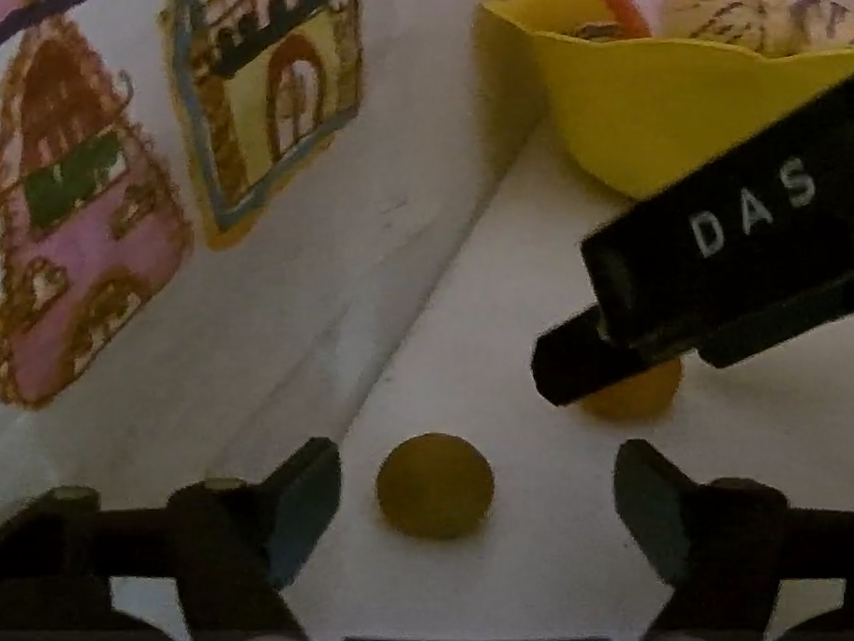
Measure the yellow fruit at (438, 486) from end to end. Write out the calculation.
True span: about 2.9 cm
Edge pixels: (376, 486), (493, 486)
Span in the image = 493 - 376 = 117 px
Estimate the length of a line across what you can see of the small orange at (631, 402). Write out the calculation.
True span: about 2.7 cm
Edge pixels: (598, 417), (680, 381)
Span in the image = sqrt((680 - 598)^2 + (417 - 381)^2) = 90 px
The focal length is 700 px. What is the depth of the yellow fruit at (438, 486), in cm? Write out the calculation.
Depth = focal length * true span / span in the image = 700 * 2.9 / 117 = 17.4 cm
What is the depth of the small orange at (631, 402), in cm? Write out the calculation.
Depth = focal length * true span / span in the image = 700 * 2.7 / 90 = 21.0 cm
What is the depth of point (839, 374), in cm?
21.8
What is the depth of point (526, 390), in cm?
22.1
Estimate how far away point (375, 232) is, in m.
0.222
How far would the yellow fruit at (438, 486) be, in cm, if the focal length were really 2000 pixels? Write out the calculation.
Depth = focal length * true span / span in the image = 2000 * 2.9 / 117 = 49.6 cm
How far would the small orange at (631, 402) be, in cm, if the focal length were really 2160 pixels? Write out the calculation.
Depth = focal length * true span / span in the image = 2160 * 2.7 / 90 = 64.8 cm
